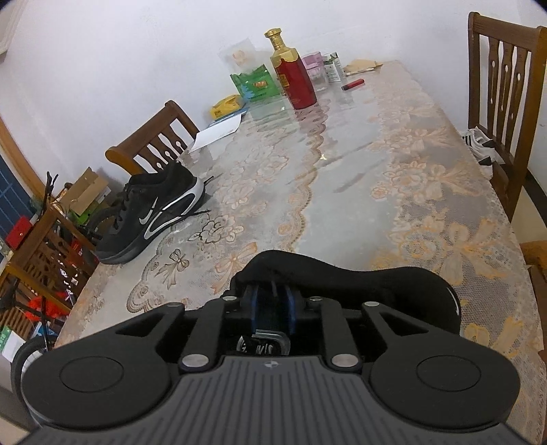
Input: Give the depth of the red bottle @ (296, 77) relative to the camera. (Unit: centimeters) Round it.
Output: about 63 cm
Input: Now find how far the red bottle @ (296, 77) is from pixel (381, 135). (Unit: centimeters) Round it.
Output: about 35 cm
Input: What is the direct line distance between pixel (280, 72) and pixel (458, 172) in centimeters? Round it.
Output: about 55 cm
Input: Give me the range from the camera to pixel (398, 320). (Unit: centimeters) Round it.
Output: about 7 cm
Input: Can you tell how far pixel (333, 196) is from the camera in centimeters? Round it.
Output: about 36 cm
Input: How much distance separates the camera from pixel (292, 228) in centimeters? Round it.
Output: about 35 cm
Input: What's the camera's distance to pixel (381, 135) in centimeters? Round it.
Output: about 43 cm
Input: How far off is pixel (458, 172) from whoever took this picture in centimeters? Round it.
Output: about 28 cm
